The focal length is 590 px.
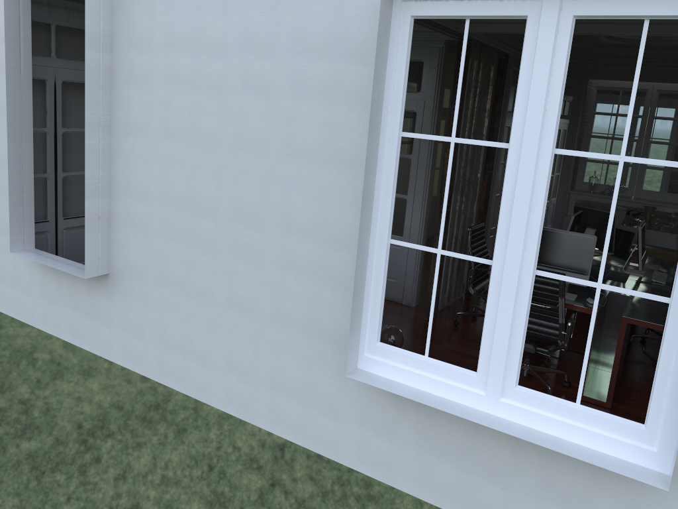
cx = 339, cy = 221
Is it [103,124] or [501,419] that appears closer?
[501,419]

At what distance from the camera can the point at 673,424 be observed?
2.40 m

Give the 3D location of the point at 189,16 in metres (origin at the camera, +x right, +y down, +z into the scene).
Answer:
(-0.94, -1.29, 3.67)

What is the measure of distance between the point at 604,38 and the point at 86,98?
5.05m

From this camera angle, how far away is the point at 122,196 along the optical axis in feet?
13.8

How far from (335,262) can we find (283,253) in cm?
36

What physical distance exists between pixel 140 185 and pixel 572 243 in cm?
339

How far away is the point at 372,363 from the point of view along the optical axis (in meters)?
3.12

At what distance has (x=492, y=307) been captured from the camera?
9.04 feet

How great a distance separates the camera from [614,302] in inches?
192

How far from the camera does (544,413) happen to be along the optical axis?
8.79 ft

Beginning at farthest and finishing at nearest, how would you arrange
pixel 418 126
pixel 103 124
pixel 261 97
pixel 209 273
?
pixel 418 126 > pixel 103 124 > pixel 209 273 > pixel 261 97

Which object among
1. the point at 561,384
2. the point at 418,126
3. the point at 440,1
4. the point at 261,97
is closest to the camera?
the point at 440,1

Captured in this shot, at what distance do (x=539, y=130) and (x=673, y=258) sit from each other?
5.85m

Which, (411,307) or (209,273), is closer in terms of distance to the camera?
(209,273)

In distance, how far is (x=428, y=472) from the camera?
10.4 feet

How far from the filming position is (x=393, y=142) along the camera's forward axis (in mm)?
2914

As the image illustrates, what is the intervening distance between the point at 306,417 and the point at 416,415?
749 millimetres

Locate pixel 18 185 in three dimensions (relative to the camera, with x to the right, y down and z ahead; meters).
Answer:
(-2.55, -0.29, 4.66)

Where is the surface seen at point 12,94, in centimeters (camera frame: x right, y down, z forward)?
(-250, -97, 449)

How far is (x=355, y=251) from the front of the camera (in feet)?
10.7

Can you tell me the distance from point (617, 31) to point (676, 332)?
294 centimetres

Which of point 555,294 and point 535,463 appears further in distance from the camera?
point 555,294
